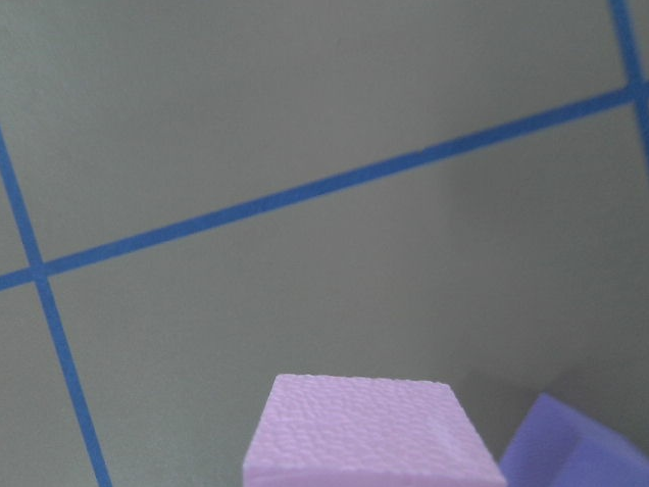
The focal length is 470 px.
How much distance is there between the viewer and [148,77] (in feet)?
1.007

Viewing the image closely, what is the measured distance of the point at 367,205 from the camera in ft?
0.992

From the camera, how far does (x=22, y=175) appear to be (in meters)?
0.319

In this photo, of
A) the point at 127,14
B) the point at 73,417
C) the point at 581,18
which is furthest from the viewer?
the point at 73,417

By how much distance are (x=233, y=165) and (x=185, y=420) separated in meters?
0.175

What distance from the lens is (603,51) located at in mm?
284

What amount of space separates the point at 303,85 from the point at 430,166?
0.095 m

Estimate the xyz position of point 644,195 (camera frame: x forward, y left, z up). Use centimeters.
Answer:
(28.8, -19.5, 2.9)

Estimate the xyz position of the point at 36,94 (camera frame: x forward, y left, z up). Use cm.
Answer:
(31.4, 19.1, 9.9)

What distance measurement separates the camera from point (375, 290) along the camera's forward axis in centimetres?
30.6

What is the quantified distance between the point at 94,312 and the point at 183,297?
6.3cm

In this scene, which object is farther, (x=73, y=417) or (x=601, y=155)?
(x=73, y=417)

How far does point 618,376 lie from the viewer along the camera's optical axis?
0.297m

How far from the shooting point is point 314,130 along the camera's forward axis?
302 mm

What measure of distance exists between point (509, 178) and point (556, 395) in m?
0.142

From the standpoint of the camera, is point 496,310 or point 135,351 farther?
point 135,351

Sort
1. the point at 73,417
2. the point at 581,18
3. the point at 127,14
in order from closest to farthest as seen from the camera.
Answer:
the point at 581,18 → the point at 127,14 → the point at 73,417

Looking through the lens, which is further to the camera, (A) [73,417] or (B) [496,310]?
(A) [73,417]

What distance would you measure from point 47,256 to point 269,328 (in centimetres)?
16.0

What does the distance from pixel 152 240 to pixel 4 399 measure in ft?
0.523

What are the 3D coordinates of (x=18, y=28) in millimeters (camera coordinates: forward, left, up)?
(311, 202, 142)

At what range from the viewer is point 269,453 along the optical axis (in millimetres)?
86

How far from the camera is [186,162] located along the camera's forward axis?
310mm
